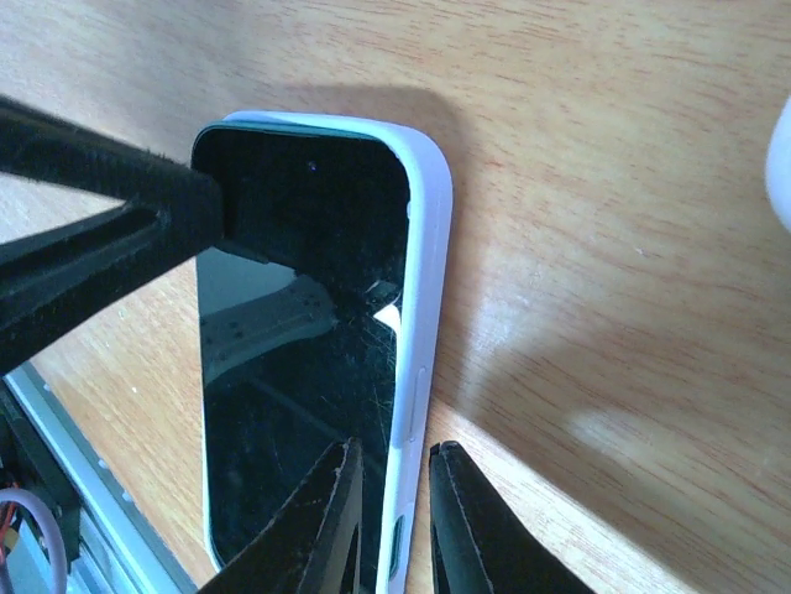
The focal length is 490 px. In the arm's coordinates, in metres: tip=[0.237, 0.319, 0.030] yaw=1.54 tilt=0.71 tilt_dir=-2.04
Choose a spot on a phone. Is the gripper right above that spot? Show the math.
Phone: at (319, 300)
Spot straight below the gripper: (451, 429)
Error right in the picture ≈ -0.028 m
Error up in the picture ≈ 0.029 m
Picture right, in the arm's axes = (cos(yaw), sin(yaw)) = (cos(1.54), sin(1.54)) = (0.031, 1.000)
Picture up, in the arm's axes = (-sin(yaw), cos(yaw)) = (-1.000, 0.031)
Move = error right × picture right + error up × picture up = -0.028 × (0.031, 1.000) + 0.029 × (-1.000, 0.031) = (-0.030, -0.027) m
Target = tip + move = (0.237, 0.319) + (-0.030, -0.027) = (0.207, 0.292) m
Distance to move = √((-0.030)² + (-0.027)²) = 0.040 m
Lined up (within 0.02 m)? 0.040 ≥ 0.02, so no
